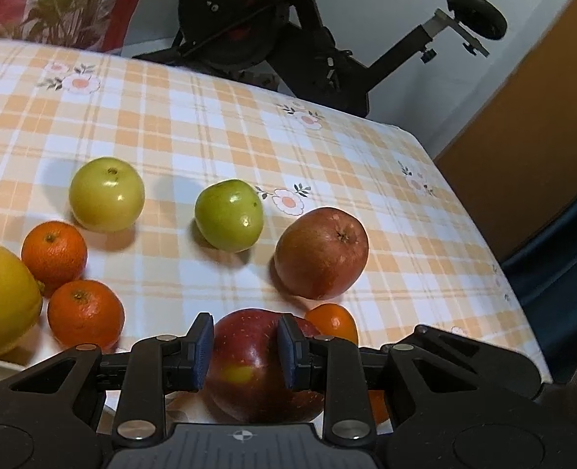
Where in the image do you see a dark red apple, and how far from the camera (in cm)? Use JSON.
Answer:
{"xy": [259, 374], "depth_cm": 14.2}

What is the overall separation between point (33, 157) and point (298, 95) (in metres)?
1.135

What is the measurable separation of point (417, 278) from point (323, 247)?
16.4cm

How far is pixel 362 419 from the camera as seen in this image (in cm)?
6.5

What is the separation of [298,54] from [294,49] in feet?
0.075

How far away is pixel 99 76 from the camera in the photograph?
0.304 m

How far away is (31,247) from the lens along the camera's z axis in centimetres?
15.4

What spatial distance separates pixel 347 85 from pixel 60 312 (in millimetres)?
1160

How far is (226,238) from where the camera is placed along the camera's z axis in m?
0.232

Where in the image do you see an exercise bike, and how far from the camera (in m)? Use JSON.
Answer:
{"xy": [300, 18], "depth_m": 1.064}

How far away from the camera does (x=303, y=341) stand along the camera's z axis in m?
0.119

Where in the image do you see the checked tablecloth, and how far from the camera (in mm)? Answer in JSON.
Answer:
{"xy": [7, 140], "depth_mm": 208}

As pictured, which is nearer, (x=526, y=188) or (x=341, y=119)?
(x=341, y=119)

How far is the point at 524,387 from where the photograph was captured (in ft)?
0.504

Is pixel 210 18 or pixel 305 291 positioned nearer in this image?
pixel 305 291

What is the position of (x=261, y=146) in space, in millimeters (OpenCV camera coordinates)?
(-26, -87, 353)

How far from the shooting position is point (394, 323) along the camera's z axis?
29.4cm

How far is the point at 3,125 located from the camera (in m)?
0.212

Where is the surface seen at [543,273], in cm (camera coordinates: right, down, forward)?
(64.0, 9.4, 74.2)

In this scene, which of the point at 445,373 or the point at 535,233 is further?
the point at 535,233
